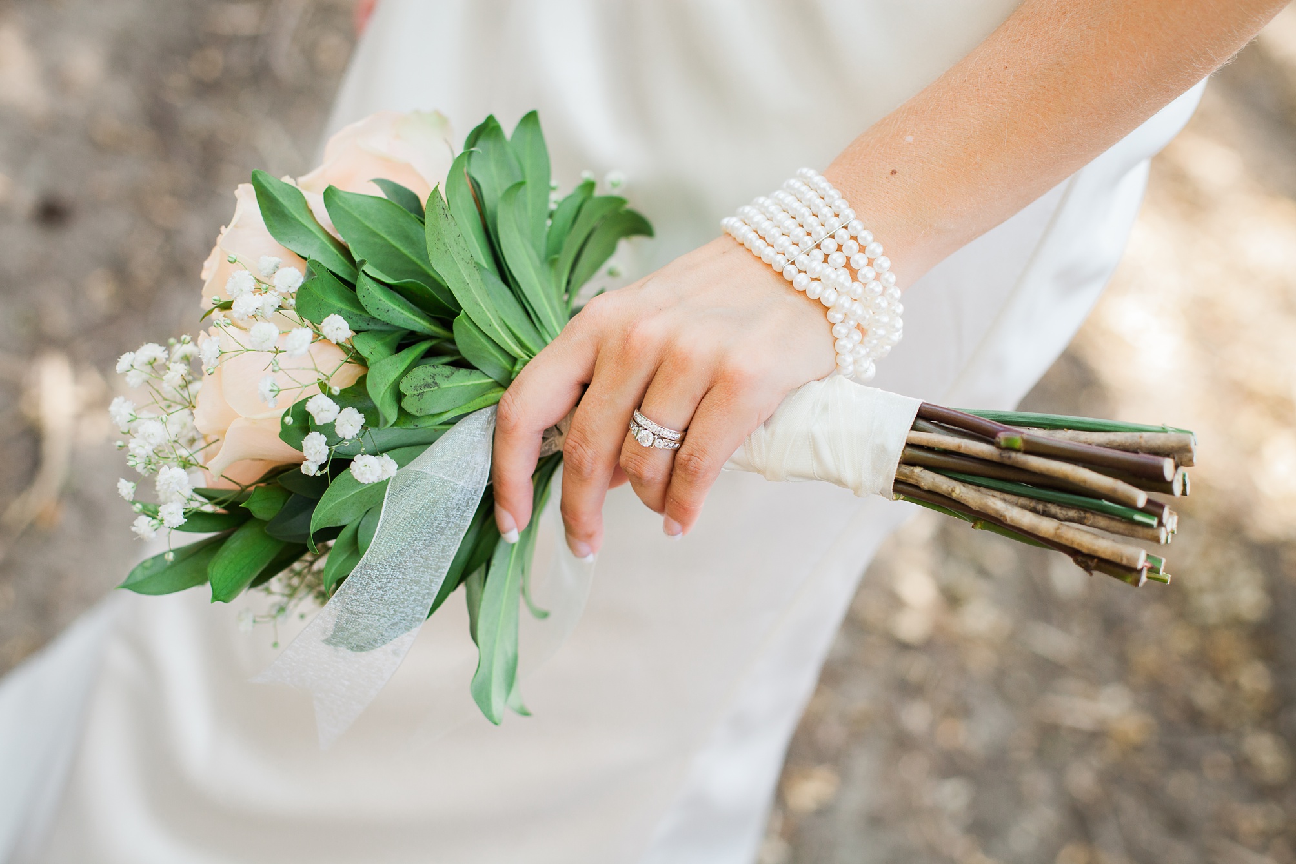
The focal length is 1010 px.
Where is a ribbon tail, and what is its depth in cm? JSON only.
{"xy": [390, 579], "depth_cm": 30.6}
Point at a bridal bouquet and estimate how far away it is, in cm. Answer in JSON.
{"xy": [359, 366], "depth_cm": 30.6}
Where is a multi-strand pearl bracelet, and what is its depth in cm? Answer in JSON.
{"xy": [822, 264], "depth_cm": 31.0}
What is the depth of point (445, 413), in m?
0.317
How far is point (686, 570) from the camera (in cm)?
41.8
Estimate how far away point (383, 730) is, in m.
0.439
